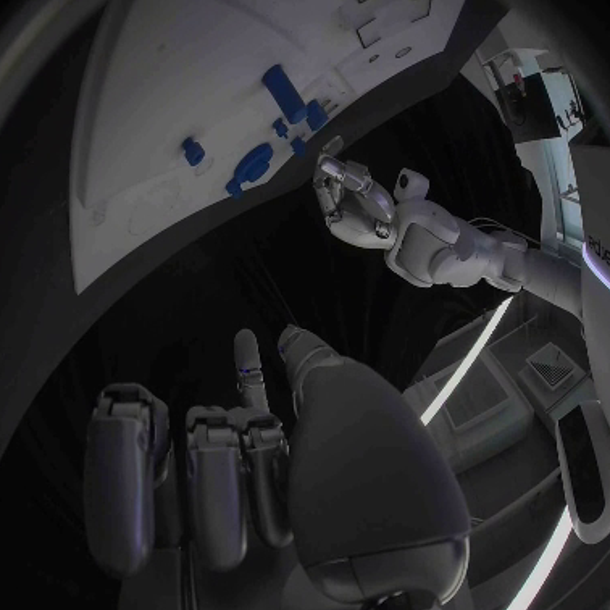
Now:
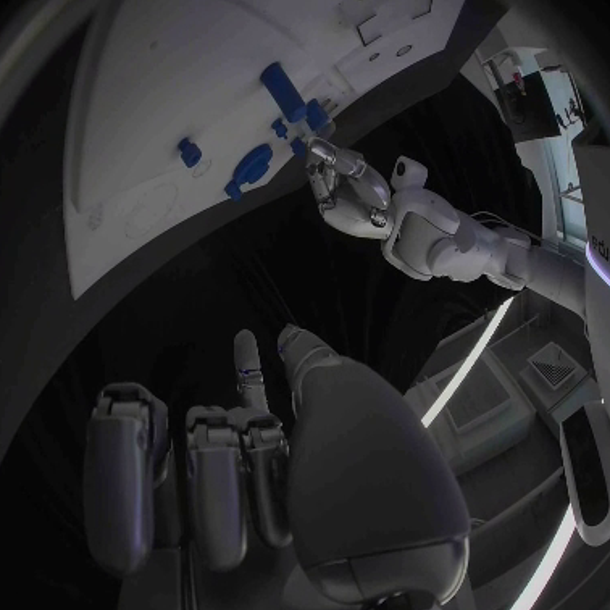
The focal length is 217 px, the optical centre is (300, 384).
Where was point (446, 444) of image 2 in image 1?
[444, 443]
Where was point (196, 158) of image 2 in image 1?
[199, 157]
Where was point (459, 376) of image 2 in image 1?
[457, 376]
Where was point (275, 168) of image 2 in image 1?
[275, 167]
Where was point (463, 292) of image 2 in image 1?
[462, 293]
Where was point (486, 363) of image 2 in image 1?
[484, 363]
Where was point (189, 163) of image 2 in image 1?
[192, 162]
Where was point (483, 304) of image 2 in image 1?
[481, 304]
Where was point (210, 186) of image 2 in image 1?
[212, 184]
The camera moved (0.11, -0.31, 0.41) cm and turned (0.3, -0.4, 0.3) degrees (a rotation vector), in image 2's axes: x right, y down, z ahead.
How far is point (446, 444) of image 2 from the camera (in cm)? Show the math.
In image 1: (444, 443)
Lens distortion: too large to triangulate
Estimated depth ≈ 180.7 cm
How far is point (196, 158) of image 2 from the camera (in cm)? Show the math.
In image 1: (199, 157)
Lens distortion: too large to triangulate
Estimated depth ≈ 10.6 cm
